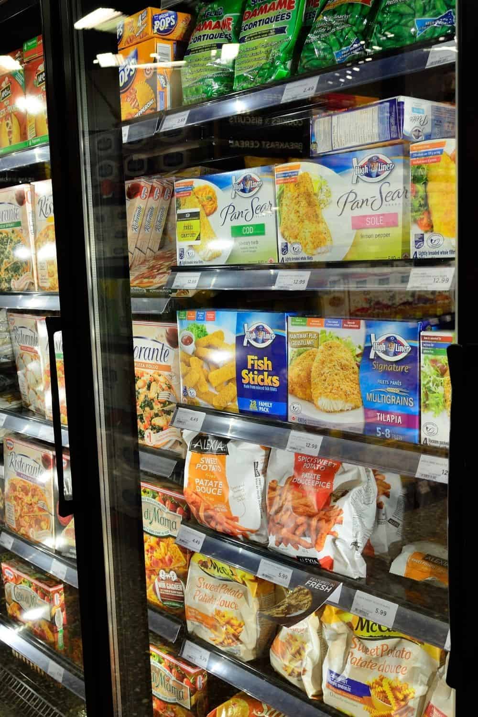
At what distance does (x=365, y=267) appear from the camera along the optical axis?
1.26m

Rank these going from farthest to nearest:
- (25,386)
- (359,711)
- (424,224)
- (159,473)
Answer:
(25,386), (159,473), (359,711), (424,224)

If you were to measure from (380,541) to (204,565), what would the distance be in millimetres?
488

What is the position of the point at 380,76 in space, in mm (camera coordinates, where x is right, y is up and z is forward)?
(233, 465, 1124)

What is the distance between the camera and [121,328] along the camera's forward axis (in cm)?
150

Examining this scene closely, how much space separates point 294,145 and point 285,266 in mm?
274

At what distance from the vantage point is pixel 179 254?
64.4 inches

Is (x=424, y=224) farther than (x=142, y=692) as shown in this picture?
No

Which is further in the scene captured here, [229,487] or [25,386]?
[25,386]

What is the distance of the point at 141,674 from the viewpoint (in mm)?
1608

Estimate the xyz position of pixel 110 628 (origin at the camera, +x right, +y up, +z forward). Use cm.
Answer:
(-30, -62, 157)

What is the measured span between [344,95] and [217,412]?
72 centimetres

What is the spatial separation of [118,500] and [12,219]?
1023 mm

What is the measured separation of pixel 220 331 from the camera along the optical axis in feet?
5.10

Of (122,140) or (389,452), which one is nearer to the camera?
(389,452)

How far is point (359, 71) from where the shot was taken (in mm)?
1156

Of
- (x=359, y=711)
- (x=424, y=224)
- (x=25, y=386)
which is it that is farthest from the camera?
(x=25, y=386)

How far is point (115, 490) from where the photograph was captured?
5.06 feet

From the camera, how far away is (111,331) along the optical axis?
58.8 inches

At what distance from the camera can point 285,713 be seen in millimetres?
1422

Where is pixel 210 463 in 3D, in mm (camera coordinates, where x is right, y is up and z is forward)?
(-69, -254, 1642)

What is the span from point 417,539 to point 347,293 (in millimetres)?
527

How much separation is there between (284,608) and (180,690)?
0.41m
